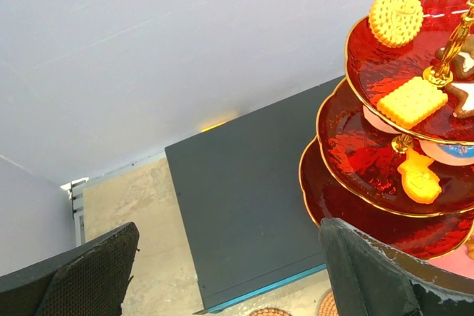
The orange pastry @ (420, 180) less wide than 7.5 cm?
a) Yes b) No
a) Yes
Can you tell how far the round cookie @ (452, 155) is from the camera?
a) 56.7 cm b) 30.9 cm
b) 30.9 cm
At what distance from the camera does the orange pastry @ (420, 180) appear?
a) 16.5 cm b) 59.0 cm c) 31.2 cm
c) 31.2 cm
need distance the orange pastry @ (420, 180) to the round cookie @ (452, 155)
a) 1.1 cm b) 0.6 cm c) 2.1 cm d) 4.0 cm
d) 4.0 cm
